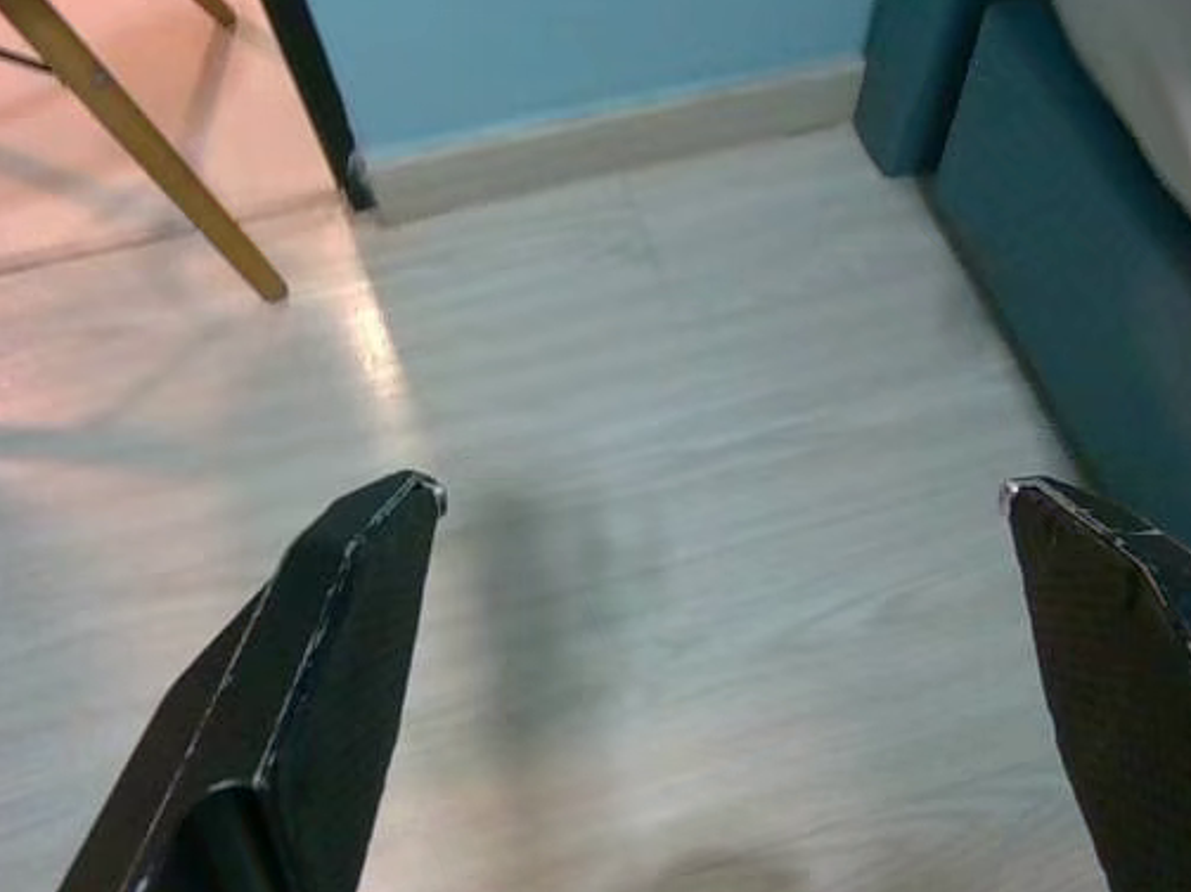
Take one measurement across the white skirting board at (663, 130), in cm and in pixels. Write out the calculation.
Real span ≈ 42.1 cm
Opposite edges: (374, 195), (861, 86)
Span in the image = √((861 - 374)² + (195 - 86)²) = 499 px
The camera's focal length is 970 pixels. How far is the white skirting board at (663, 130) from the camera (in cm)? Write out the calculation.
Depth = focal length · real span / span in the image = 970 · 42.1 / 499 = 81.8 cm
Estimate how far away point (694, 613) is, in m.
0.65
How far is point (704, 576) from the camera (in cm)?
66.4
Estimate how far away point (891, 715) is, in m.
0.61
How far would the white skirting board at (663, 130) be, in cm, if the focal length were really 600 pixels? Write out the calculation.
Depth = focal length · real span / span in the image = 600 · 42.1 / 499 = 50.6 cm
